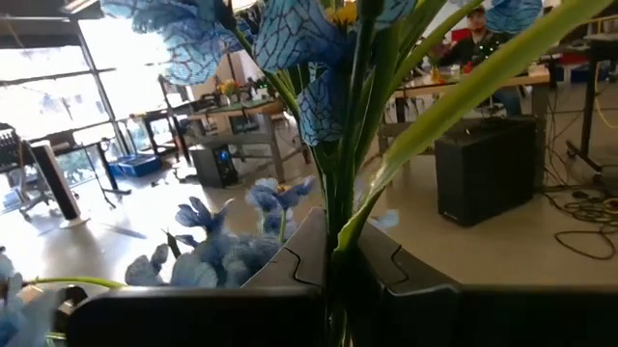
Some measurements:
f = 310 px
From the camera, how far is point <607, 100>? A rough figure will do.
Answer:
3.4 m
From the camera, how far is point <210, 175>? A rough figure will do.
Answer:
3.6 m
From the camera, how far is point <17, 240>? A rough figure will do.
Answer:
3.2 m
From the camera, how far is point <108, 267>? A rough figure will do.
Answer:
2.4 m
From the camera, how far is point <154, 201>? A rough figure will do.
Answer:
3.5 m
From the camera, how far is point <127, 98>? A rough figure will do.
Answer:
4.6 m
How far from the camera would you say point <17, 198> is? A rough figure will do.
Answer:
3.6 m
